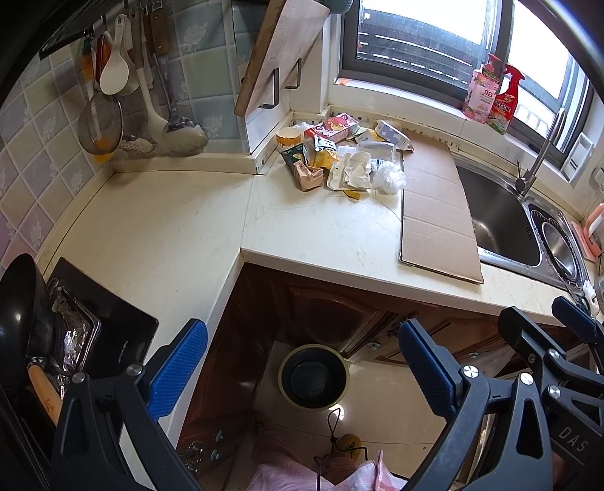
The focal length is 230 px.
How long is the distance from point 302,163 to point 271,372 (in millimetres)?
825

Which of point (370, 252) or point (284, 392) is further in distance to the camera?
point (284, 392)

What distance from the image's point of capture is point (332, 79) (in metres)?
0.543

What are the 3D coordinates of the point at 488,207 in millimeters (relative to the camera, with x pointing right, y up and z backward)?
(635, 161, -589)

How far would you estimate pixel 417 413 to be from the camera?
30.20 inches

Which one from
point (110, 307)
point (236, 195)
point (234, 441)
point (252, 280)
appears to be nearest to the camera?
point (110, 307)

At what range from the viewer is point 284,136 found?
46.0 centimetres

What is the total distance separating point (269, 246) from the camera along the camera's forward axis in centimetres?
35.6

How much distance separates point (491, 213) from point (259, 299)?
0.796 meters

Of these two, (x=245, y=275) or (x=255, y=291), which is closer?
(x=245, y=275)

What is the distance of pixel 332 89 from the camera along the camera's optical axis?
57.0 cm

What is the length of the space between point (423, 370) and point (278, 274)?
13.72 inches

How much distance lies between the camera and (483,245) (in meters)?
0.608

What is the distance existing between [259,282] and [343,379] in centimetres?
50.3

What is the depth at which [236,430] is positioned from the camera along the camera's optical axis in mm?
587

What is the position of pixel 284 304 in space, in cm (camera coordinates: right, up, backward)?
(-3.7, -11.4, -53.8)

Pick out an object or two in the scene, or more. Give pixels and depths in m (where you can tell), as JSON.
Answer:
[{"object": "paper cup", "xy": [288, 138], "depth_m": 0.456}, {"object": "wok", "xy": [19, 321]}, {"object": "pink carton", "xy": [332, 128], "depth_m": 0.486}, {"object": "cream counter", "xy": [181, 227], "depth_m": 0.382}, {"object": "round black-lined trash bin", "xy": [313, 378], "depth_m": 0.870}]

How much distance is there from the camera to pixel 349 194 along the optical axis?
0.416m
